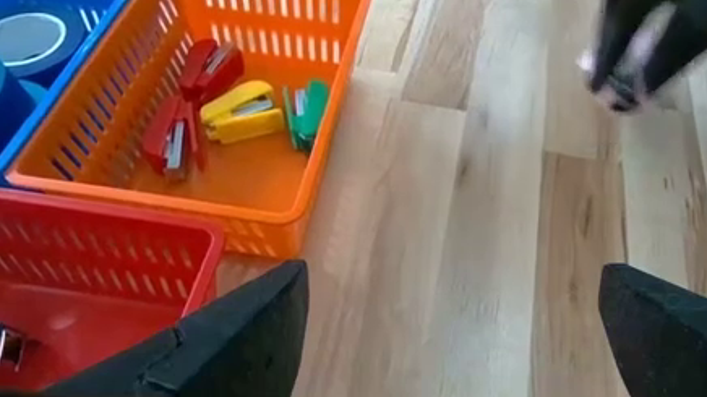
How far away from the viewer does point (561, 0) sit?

0.353 m

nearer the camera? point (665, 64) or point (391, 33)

Point (665, 64)

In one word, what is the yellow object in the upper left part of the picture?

Stapler

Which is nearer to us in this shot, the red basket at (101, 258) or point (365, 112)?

The red basket at (101, 258)

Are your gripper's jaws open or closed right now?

My gripper's jaws are open.

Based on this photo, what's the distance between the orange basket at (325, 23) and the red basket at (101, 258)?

0.163 m

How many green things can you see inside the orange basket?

Just one

